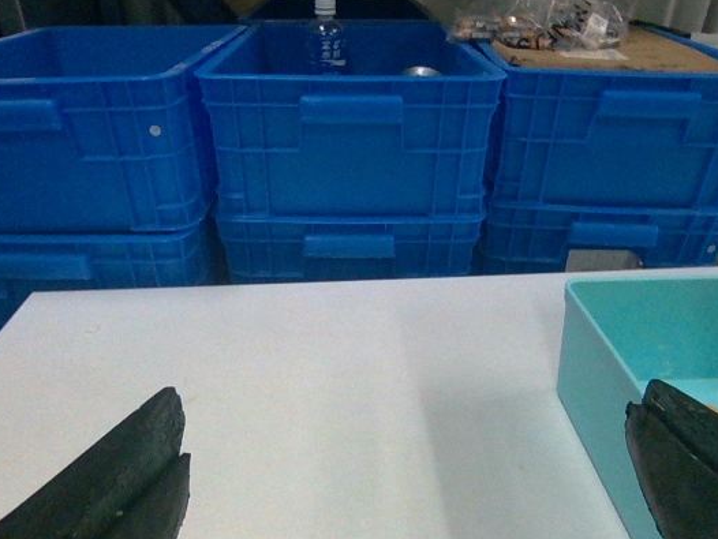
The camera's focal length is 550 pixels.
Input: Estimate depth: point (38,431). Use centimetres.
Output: The depth is 41.9 centimetres.
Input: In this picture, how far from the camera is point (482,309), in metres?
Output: I'd say 0.560 metres.
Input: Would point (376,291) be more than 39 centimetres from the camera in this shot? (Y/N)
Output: Y
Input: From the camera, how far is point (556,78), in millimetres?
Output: Close to 590 millimetres.
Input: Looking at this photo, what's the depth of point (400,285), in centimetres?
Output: About 59.5 centimetres from the camera.
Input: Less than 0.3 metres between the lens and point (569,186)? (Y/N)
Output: N
